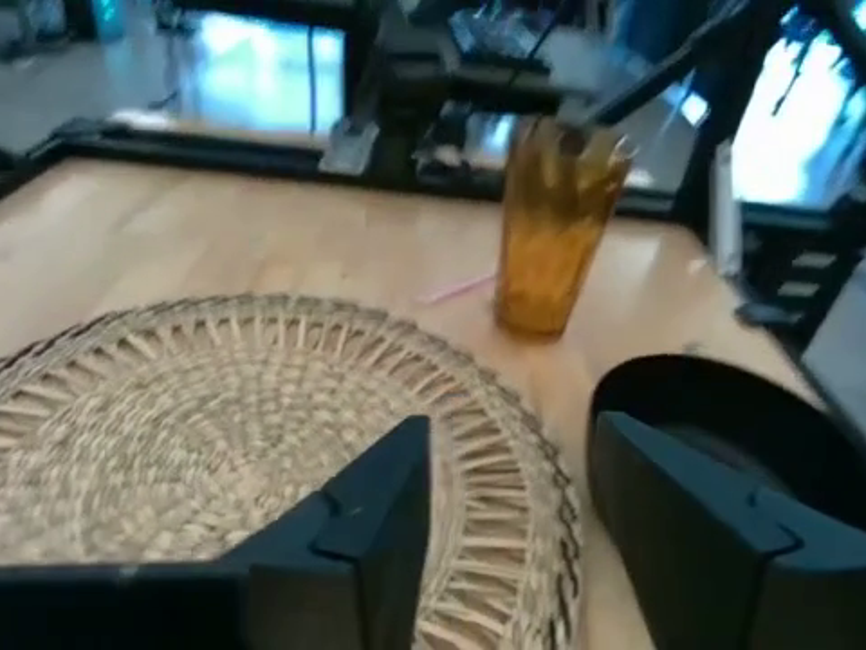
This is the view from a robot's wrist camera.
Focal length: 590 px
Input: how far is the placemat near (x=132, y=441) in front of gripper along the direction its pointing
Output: I'd say 0.197 meters.
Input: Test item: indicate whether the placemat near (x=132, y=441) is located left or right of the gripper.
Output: Left.
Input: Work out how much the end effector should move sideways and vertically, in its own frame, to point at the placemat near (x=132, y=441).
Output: It's 0.198 meters left and 0.119 meters down in the gripper's frame.
